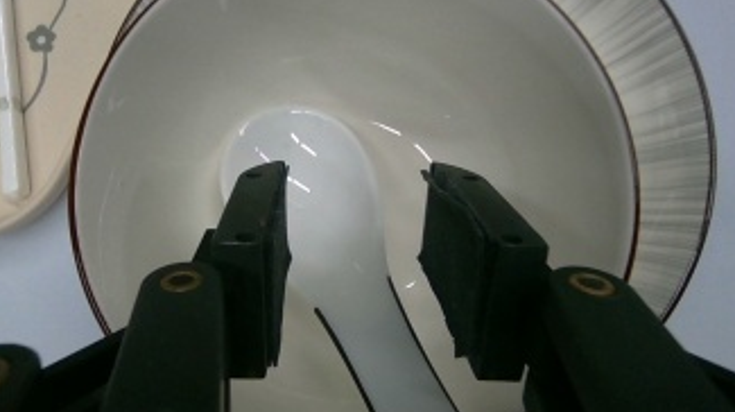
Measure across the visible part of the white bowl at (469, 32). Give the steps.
Physical size: about 15.9 cm
Edge pixels: (111, 56), (703, 228)
Size in pixels = sqrt((703 - 111)^2 + (228 - 56)^2) = 616 px
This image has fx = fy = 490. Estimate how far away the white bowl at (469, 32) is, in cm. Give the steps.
Depth = focal length * physical size / size in pixels = 490 * 15.9 / 616 = 12.6 cm
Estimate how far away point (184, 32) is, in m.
0.117
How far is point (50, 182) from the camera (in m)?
0.168
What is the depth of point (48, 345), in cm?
16.7
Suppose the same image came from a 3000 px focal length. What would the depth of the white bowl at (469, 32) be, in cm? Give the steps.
Depth = focal length * physical size / size in pixels = 3000 * 15.9 / 616 = 77.4 cm
